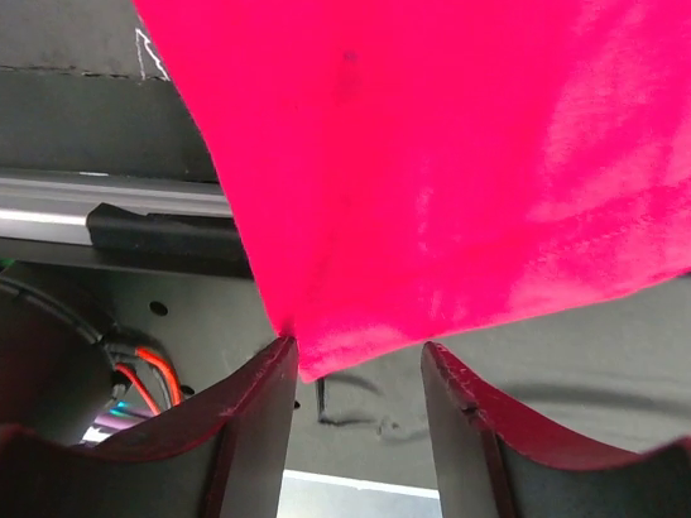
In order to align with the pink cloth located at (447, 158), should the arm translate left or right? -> right
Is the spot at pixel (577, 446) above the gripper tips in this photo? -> no
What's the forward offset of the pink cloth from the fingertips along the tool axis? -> 21 millimetres
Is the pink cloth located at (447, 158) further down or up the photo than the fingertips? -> up
